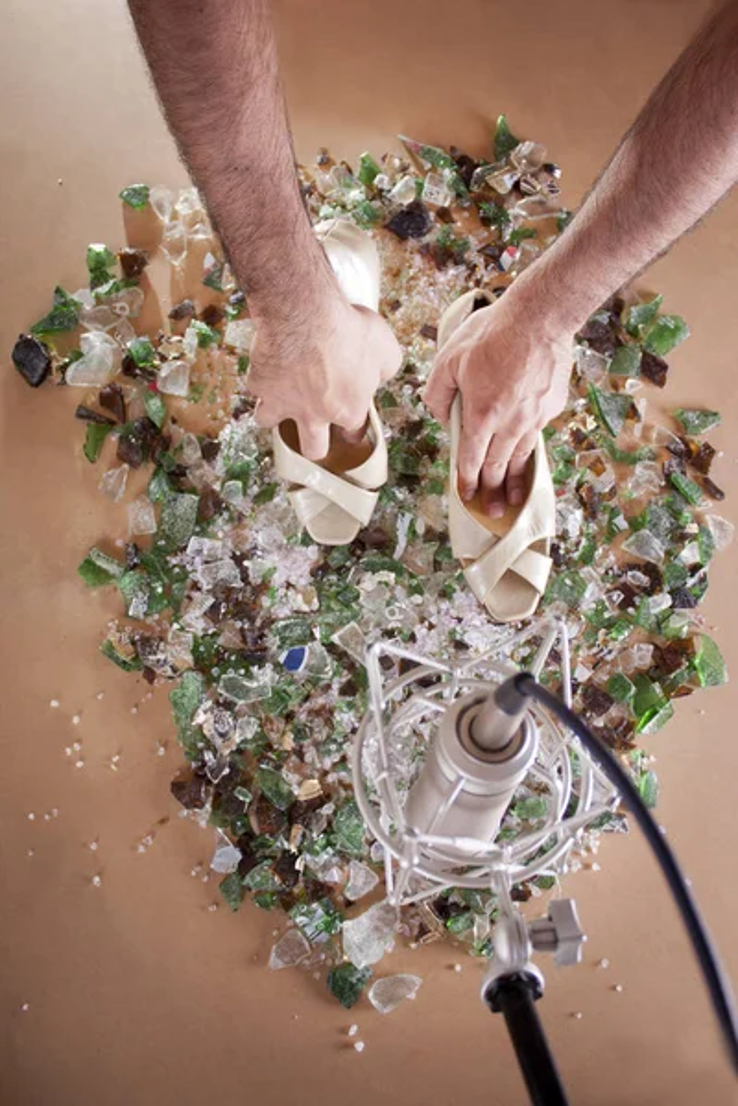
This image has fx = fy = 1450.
For this image, is the camera closer to the green glass shard at x=187, y=708 or not, when compared with the microphone at x=475, y=765?
no
how far the microphone at x=475, y=765 from the white high-heel shoe at x=502, y=539
35.6 centimetres
Report the depth value at the white high-heel shoe at x=502, y=539.
104.1 centimetres
From the camera, how far is the surface at x=24, y=222?
120.7 centimetres
What's the spatial distance between the green glass shard at x=187, y=708 and the surface at x=226, y=926?
16.4 centimetres
